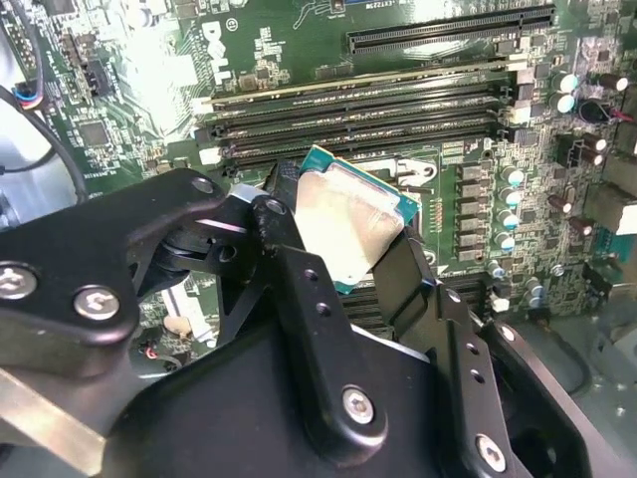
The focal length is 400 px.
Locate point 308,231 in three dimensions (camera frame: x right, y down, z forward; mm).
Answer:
(-3, -2, 145)

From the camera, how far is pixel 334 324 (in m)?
0.076

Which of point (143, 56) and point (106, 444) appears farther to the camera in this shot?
point (143, 56)

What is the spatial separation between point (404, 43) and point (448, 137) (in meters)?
0.052

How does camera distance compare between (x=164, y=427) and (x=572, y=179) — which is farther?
(x=572, y=179)

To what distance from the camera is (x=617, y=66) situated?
18.7 cm

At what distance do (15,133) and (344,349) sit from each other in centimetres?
23.0

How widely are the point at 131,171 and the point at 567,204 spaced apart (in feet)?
0.770

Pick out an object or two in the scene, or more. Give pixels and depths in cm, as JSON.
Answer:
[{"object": "small flat square silver-tan-topped cpu", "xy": [351, 231], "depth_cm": 14.5}]

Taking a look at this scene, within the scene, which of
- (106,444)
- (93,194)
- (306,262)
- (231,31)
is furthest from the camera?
(93,194)

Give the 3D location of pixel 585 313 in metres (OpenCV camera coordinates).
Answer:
(0.182, 0.051, 0.264)

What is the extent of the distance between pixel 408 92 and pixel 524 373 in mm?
139

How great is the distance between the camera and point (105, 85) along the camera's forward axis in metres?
0.187

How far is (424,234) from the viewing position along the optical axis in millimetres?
231

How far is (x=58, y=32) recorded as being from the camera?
0.579 ft

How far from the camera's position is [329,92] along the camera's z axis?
18.7 centimetres

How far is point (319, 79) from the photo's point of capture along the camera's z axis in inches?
7.43

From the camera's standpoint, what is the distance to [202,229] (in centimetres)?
10.0
